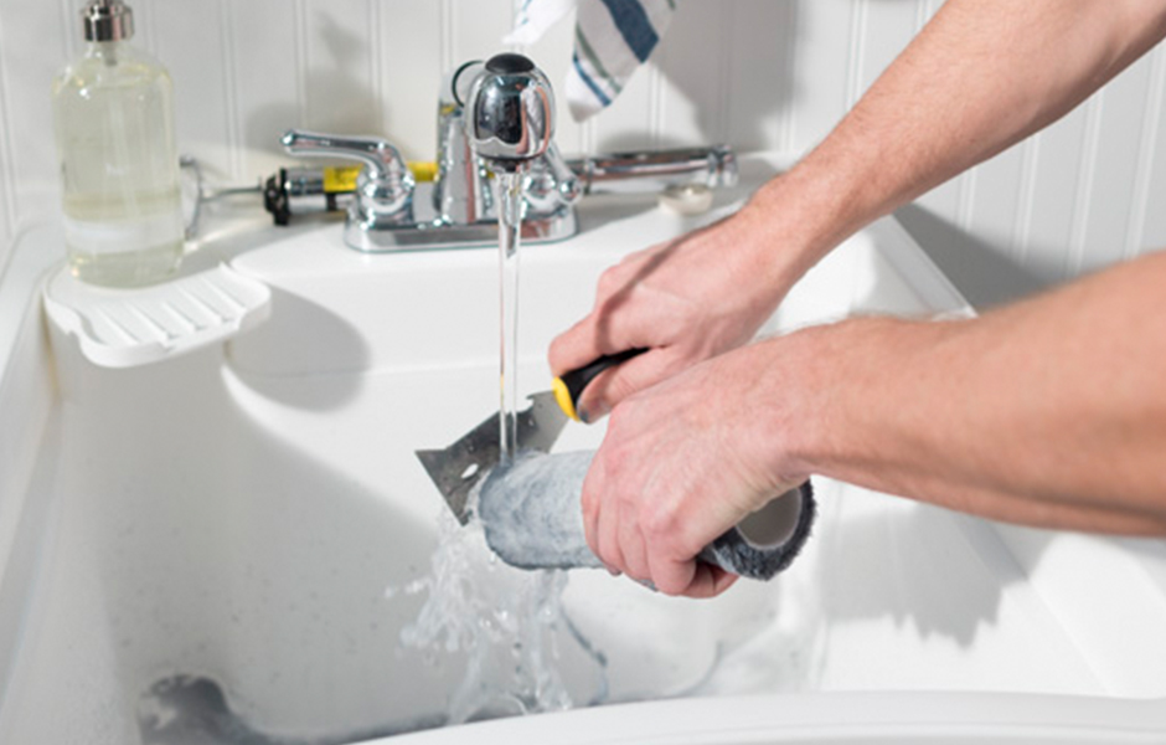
Question: What's the straight distance from pixel (x=819, y=579) over to the plastic soap dish at (x=158, y=313) in metres?
Answer: 0.45

Question: what depth is the plastic soap dish at (x=158, y=313) at
(Unit: metres)
Answer: 1.47

Question: how far behind pixel (x=784, y=468), depth-wise, is pixel (x=396, y=465) in metres?
Answer: 0.45

Question: Pixel (x=396, y=465) and pixel (x=186, y=263): distance in metres?
Answer: 0.19

Question: Is pixel (x=819, y=579) less than 1.2 meters out from the lens?
Answer: no

